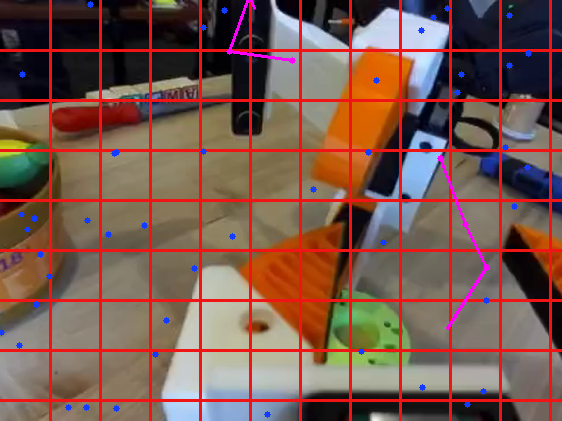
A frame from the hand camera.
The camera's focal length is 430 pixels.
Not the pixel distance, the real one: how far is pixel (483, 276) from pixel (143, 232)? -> About 347 mm apart.
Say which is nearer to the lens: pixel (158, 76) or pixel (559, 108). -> Closer: pixel (559, 108)
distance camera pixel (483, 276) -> About 435 mm from the camera.
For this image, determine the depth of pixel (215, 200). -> The depth is 473 mm.
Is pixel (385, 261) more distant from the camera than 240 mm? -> yes
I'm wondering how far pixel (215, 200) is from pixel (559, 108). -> About 1646 mm apart.
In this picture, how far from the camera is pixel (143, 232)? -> 415 mm, roughly.
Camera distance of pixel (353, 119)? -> It's 152 mm away.
